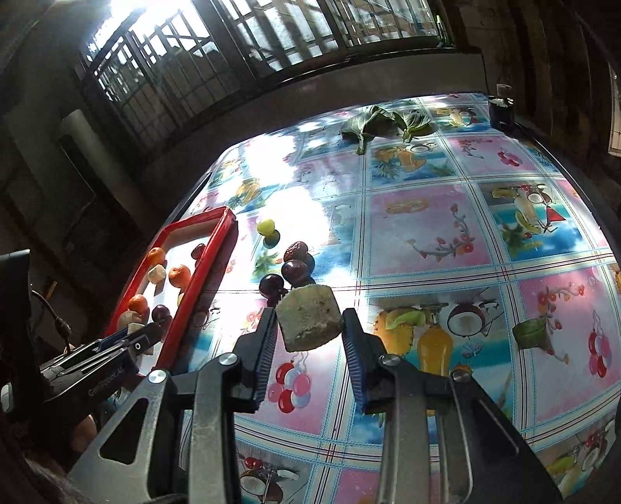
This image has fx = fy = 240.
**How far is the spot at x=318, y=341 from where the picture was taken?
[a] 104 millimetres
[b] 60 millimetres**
[a] 104 millimetres

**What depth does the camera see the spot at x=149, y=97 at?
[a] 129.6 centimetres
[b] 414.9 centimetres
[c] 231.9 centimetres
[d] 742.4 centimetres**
[a] 129.6 centimetres

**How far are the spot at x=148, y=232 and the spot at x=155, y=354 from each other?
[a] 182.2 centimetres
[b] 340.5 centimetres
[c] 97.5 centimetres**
[a] 182.2 centimetres

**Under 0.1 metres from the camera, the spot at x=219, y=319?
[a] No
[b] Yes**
[a] No

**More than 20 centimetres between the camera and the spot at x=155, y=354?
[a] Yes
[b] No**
[a] Yes

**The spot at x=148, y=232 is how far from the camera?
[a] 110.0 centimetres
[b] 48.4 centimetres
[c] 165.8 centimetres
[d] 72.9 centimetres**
[c] 165.8 centimetres

